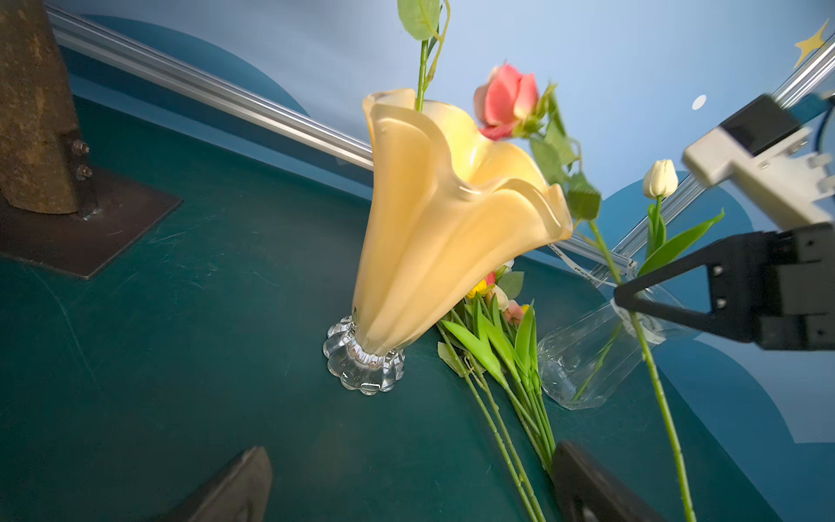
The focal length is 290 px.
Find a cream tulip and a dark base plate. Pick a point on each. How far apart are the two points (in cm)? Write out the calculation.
Cream tulip: pixel (659, 180), depth ~ 35.2 cm
Dark base plate: pixel (74, 245), depth ~ 24.7 cm
Gap in the image plane ~ 59.0 cm
Depth gap = 35.2 - 24.7 = 10.5 cm
Distance = sqrt(gap in the image plane**2 + depth gap**2) = sqrt(59.0**2 + 10.5**2) = 59.9 cm
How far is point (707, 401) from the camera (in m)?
0.587
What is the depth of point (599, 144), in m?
0.598
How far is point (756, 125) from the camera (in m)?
0.177
